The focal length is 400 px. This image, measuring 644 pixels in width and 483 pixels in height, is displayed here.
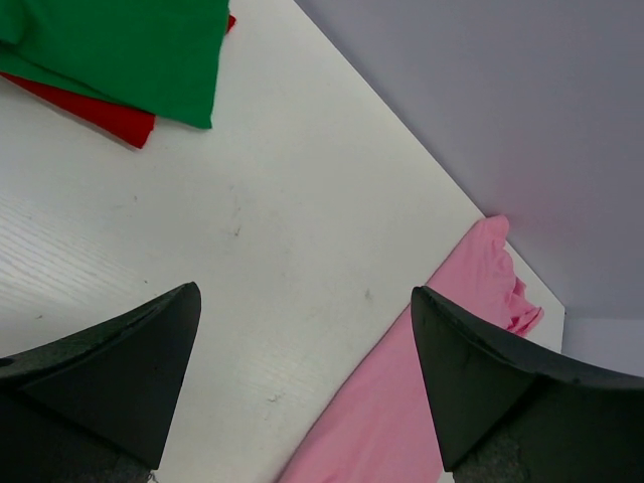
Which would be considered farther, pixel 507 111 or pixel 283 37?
pixel 507 111

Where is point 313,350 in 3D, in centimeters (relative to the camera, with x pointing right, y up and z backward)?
(-0.7, -11.3, -42.9)

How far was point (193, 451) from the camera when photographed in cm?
33.6

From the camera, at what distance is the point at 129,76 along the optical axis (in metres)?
0.292

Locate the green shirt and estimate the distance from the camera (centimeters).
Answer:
(121, 49), 28.3 centimeters

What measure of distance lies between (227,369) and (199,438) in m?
0.061

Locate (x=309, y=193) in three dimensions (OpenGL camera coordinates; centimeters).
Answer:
(-1.2, 5.9, -44.7)

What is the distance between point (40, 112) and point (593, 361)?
107.2 cm

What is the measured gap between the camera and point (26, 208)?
277 mm

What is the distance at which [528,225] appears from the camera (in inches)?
27.31

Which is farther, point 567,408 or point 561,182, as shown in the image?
point 561,182

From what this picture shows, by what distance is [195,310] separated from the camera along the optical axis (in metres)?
0.144

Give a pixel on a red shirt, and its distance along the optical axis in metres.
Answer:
(111, 116), 0.298 metres

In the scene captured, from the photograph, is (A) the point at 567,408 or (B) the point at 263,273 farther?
(B) the point at 263,273

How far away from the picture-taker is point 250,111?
40.6cm

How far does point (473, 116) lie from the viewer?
0.525 m

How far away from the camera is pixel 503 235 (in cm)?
69.7

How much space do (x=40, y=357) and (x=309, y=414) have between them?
0.376 m

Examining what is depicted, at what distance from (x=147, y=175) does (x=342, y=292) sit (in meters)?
0.245
